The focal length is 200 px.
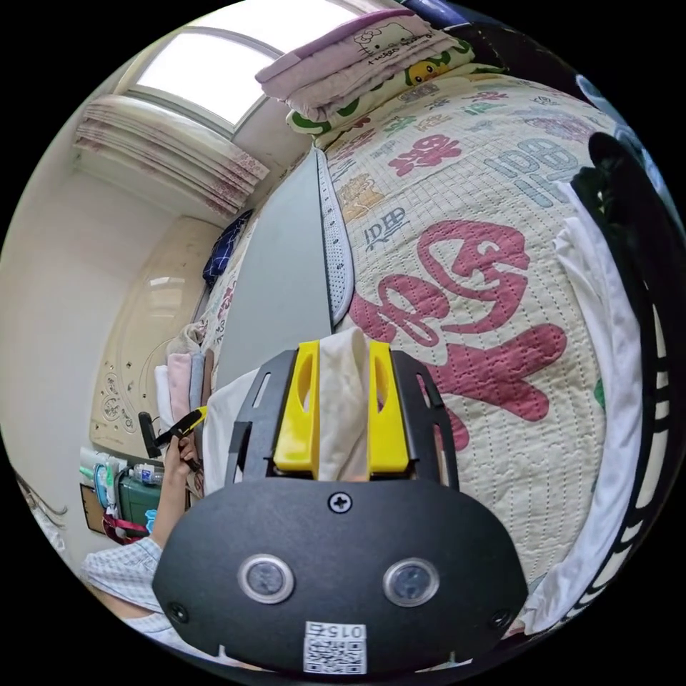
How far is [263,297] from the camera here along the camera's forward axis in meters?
0.490

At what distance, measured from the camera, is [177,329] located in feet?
4.272

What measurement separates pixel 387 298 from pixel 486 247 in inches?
5.21

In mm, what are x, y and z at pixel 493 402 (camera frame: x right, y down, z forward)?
(134, 46, 143)

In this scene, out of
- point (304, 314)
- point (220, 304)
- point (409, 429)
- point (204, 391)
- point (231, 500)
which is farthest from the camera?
point (220, 304)

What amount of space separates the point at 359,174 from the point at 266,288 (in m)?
0.379

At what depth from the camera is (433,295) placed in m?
0.205

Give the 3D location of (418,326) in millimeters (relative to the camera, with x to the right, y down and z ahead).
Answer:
(86, -25, 209)

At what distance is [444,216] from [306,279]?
0.252m

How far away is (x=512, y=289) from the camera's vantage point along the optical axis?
14.1 cm

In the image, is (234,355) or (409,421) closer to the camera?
(409,421)

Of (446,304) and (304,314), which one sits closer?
(446,304)

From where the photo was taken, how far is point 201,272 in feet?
5.104

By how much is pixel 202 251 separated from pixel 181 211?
60.4 cm

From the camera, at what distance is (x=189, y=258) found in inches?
58.89

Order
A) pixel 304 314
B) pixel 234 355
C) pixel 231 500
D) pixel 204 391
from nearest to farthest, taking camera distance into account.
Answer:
pixel 231 500
pixel 304 314
pixel 234 355
pixel 204 391

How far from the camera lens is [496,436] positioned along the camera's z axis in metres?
0.131

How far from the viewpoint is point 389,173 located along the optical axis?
31.8cm

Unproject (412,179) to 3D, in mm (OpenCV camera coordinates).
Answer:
(130, -302, 271)

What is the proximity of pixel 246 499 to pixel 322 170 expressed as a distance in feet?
2.953

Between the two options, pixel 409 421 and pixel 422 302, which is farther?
pixel 422 302

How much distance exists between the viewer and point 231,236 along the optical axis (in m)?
1.417

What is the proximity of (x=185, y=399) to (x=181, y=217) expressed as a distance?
215.0 cm
